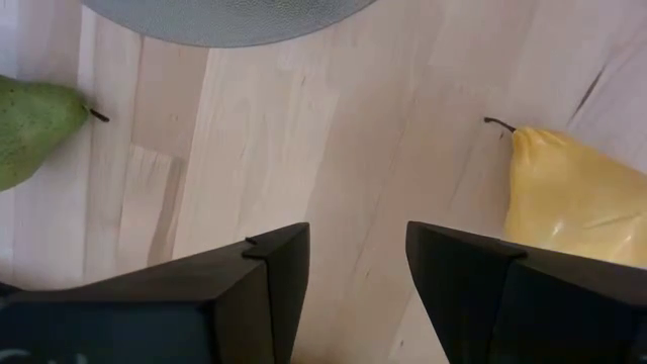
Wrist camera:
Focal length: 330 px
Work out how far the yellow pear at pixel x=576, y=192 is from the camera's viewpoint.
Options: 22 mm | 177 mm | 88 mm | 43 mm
177 mm
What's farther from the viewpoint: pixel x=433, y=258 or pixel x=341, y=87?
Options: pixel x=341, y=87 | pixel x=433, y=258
pixel x=341, y=87
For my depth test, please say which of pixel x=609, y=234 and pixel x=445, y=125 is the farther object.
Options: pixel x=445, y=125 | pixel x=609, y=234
pixel x=445, y=125
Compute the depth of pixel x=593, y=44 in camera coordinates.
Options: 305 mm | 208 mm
208 mm
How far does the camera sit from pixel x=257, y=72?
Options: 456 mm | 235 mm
235 mm
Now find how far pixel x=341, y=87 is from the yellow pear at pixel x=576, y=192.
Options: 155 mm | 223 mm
155 mm
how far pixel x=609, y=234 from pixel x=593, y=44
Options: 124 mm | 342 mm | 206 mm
124 mm
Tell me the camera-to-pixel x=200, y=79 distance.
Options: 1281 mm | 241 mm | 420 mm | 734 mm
241 mm
